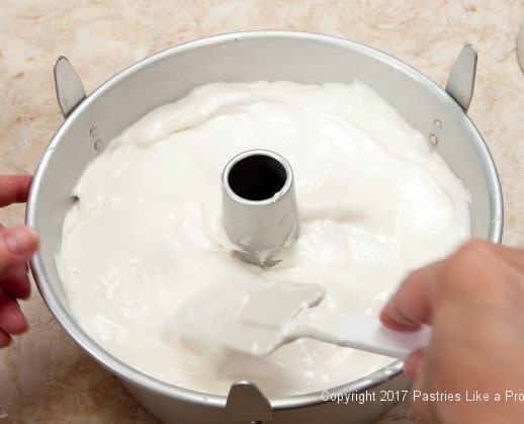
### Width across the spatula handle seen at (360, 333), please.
16 millimeters.

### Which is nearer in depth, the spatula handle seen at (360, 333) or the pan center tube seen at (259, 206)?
The spatula handle.

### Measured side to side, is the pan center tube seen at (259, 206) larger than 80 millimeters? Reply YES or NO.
NO.

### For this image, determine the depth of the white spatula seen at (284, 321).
474 millimeters.

